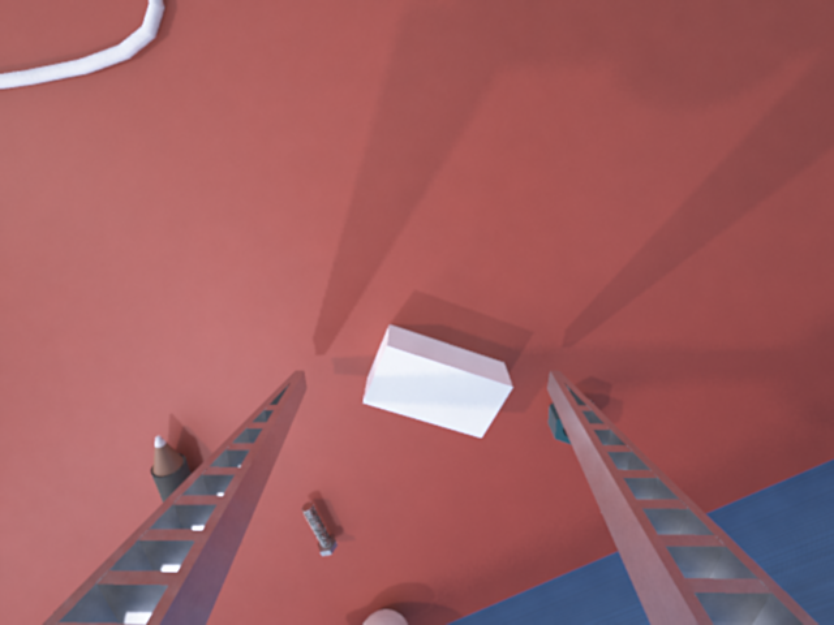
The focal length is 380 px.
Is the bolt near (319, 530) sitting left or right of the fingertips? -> left
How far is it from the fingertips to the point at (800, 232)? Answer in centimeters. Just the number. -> 15
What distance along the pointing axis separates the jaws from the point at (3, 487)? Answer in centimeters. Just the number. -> 1
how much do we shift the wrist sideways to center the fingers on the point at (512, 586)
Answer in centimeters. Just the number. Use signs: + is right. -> 6
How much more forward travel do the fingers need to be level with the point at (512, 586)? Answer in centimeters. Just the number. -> 2
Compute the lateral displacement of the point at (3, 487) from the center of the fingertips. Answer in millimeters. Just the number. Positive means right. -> -217
